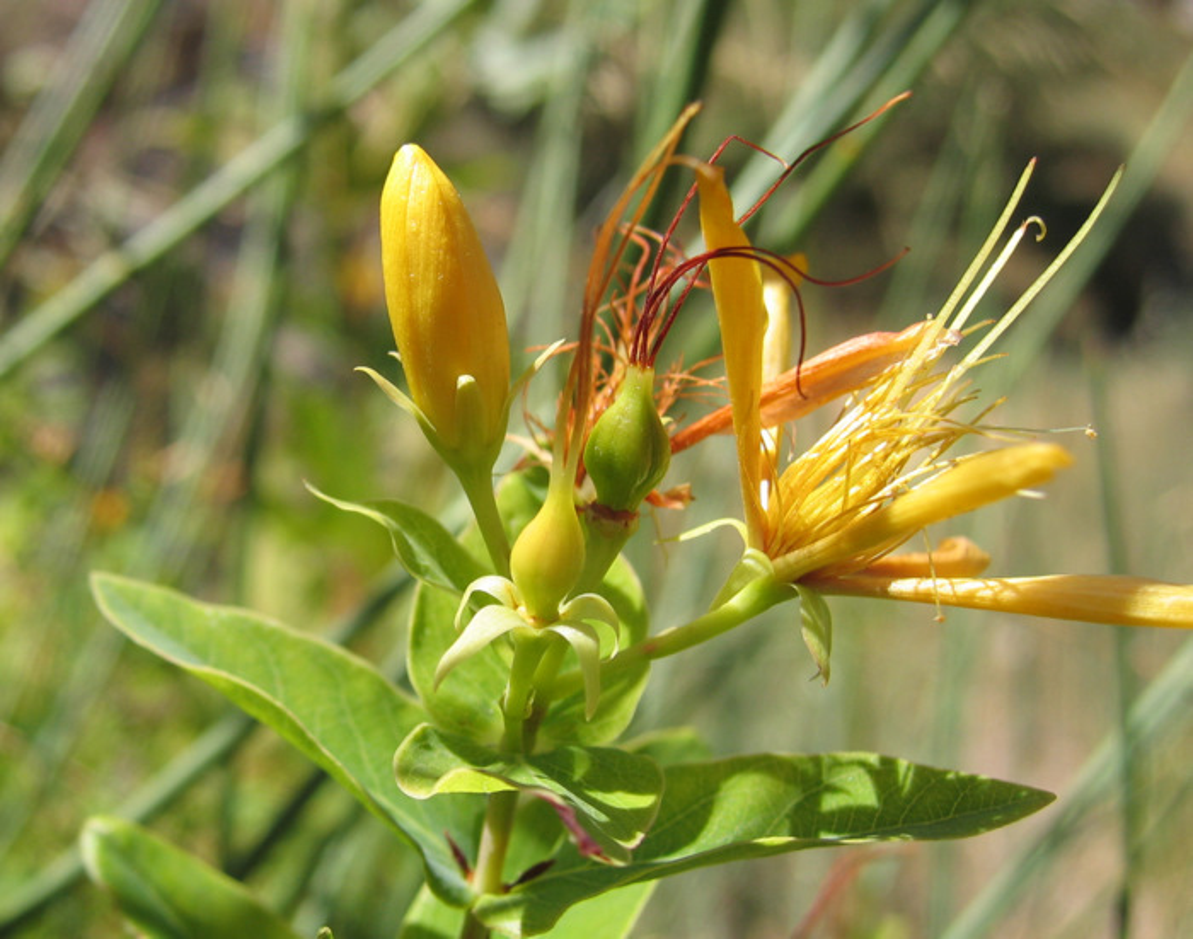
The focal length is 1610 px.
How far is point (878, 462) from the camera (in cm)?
12.8
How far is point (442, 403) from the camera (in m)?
0.12
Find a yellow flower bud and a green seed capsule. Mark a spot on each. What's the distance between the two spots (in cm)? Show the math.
Yellow flower bud: pixel (443, 307), depth: about 11.4 cm
Green seed capsule: pixel (628, 445), depth: about 11.4 cm
Gap in the image plane: about 1.6 cm
Depth gap = 11.4 - 11.4 = 0.0 cm
Straight-line distance = sqrt(gap in the image plane^2 + depth gap^2) = sqrt(1.6^2 + 0.0^2) = 1.6 cm
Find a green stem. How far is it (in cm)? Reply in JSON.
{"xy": [689, 631], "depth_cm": 11.5}
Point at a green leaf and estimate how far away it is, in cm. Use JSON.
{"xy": [300, 704], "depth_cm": 13.0}
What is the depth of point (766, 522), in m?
0.12
